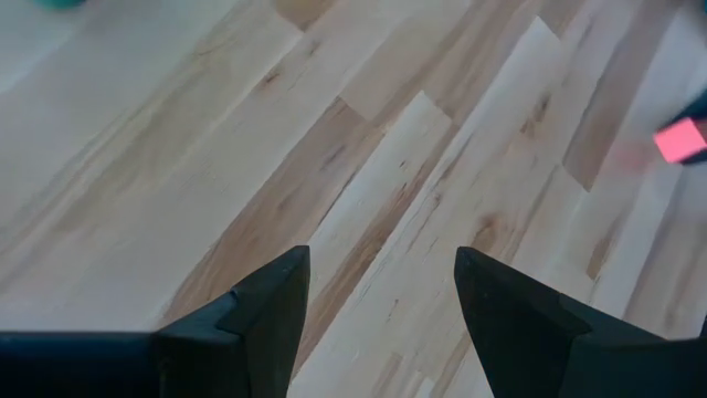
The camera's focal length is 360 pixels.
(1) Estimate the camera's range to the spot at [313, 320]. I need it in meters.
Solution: 0.225 metres
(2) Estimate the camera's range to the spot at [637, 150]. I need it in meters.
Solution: 0.344 metres
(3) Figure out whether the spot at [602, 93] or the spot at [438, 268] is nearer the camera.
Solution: the spot at [438, 268]
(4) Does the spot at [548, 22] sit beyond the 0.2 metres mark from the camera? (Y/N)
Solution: Y
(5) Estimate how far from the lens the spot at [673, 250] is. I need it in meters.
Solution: 0.343 metres
